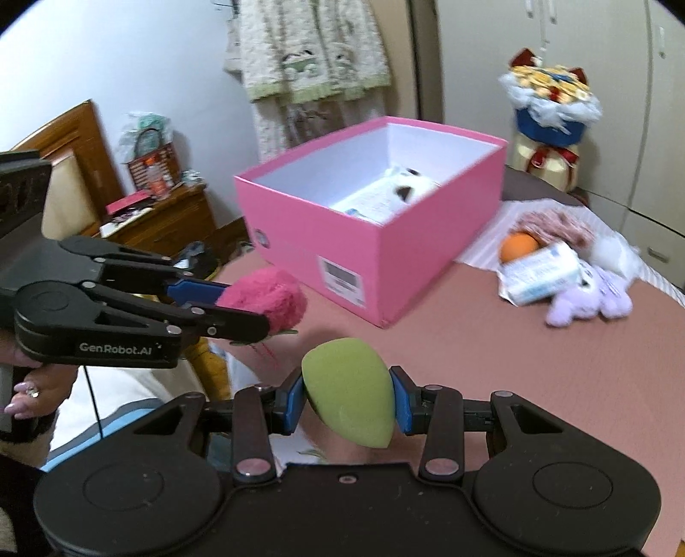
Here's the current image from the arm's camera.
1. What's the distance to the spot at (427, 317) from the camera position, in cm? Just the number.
28.9
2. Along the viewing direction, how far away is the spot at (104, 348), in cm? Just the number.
10.3
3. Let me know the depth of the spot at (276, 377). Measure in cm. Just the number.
25.9
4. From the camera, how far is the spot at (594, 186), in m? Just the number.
0.733
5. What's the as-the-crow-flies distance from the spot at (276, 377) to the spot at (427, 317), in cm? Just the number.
14.5
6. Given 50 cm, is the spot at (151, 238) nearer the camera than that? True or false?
False.
